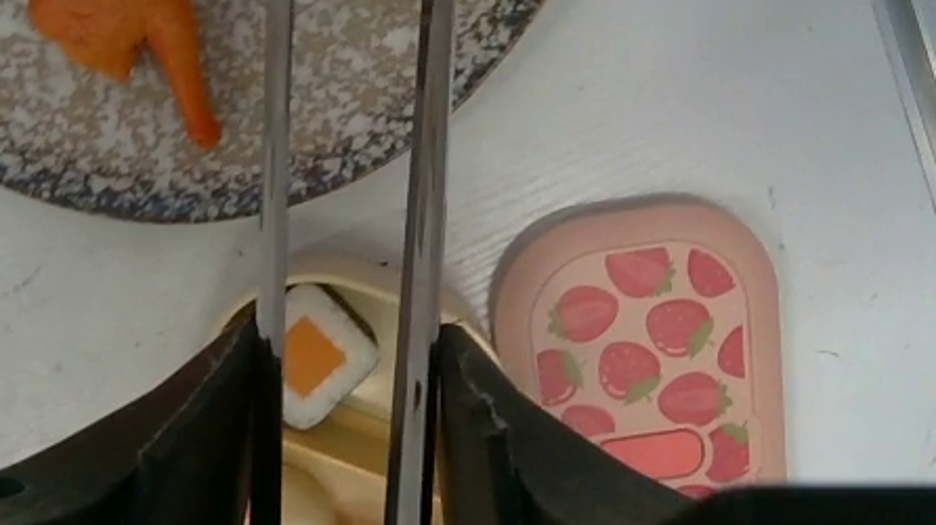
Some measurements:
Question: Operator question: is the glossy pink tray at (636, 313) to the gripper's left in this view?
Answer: No

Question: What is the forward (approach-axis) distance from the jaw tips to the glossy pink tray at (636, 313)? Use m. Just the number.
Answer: 0.088

